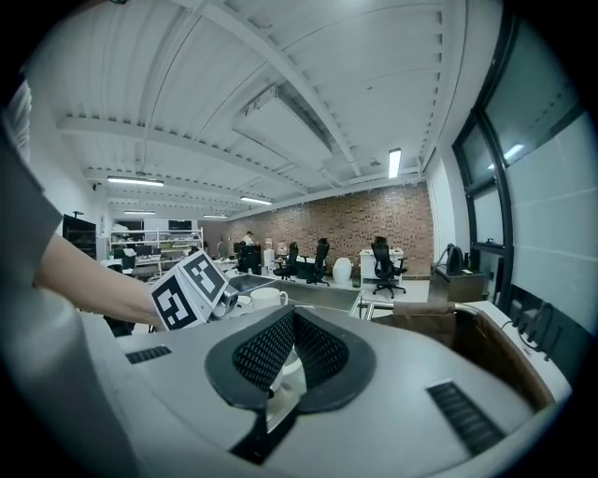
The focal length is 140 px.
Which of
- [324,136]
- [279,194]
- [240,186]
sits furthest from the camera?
[279,194]

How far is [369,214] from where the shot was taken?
3.51 metres

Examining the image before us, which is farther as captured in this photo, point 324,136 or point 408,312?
point 324,136

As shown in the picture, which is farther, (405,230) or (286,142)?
(405,230)

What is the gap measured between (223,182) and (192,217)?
2392 millimetres

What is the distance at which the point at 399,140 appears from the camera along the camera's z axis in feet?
6.39

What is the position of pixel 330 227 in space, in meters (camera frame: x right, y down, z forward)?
(1.029, -0.297, 4.130)

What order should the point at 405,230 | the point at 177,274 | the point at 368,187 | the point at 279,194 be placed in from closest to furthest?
the point at 177,274
the point at 405,230
the point at 368,187
the point at 279,194

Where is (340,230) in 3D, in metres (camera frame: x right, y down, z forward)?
(1.292, -0.206, 3.961)

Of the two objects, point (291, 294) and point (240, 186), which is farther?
point (240, 186)

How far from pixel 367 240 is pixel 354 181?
1.60m

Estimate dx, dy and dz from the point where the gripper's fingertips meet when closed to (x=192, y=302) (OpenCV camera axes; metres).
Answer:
(-0.105, 0.018, 0.018)

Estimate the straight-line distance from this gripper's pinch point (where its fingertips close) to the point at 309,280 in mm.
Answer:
3607

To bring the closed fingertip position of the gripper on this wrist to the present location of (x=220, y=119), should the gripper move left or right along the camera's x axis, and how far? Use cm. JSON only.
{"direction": "left", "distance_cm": 99.9}

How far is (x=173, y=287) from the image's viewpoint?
125 millimetres

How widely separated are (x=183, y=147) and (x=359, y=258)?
14.695 ft

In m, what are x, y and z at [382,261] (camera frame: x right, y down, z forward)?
(1.666, 0.473, 2.443)

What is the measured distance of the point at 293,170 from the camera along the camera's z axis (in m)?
3.24

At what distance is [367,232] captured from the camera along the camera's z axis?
3.55 metres

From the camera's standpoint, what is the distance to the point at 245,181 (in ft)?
11.85

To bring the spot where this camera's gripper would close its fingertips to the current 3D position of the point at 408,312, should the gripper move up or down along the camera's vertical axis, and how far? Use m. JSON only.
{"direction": "down", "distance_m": 0.143}

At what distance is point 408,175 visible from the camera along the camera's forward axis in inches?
110.99

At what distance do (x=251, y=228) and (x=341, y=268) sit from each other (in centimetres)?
388.3

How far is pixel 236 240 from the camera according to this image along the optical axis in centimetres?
548.0

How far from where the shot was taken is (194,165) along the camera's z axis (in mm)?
2411

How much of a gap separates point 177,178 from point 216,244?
9.512 feet

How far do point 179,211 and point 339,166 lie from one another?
5.54 m
